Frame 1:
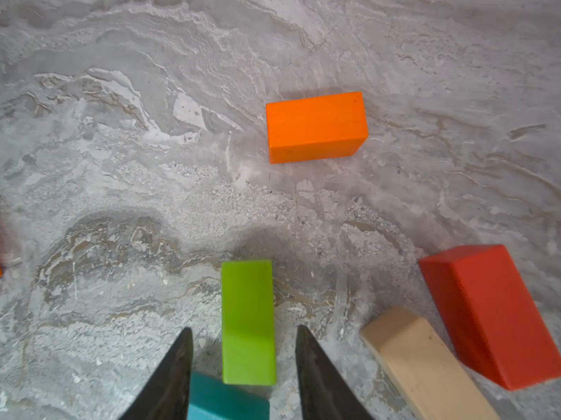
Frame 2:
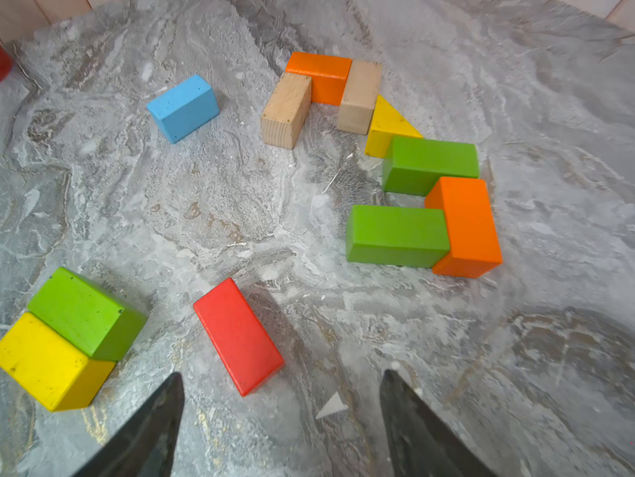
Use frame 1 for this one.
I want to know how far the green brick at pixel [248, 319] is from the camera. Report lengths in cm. 13.4cm
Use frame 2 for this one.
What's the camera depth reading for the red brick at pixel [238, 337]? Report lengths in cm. 14.9cm
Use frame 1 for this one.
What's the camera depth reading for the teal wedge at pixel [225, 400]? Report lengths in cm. 13.7cm
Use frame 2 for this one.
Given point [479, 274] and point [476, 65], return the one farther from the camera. Point [476, 65]
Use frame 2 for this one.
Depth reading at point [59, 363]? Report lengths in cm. 13.6cm
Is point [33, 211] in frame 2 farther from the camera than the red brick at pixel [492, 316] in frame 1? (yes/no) Yes
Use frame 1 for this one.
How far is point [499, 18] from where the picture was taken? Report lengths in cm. 19.5cm
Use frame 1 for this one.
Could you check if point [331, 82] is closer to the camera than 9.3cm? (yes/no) No
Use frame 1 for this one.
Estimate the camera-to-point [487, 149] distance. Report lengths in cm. 18.0cm
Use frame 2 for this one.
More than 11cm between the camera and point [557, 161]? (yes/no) Yes
